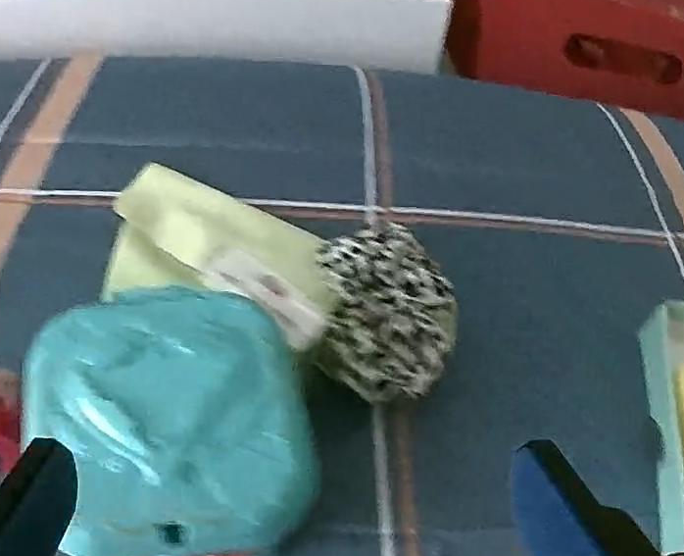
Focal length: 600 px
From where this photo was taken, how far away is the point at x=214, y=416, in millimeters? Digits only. 160
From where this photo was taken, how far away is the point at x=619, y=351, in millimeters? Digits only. 292
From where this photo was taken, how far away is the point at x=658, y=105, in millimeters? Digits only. 550
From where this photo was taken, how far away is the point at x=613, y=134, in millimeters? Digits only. 418
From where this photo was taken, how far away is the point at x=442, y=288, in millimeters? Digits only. 254
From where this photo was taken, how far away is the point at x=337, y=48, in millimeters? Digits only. 454
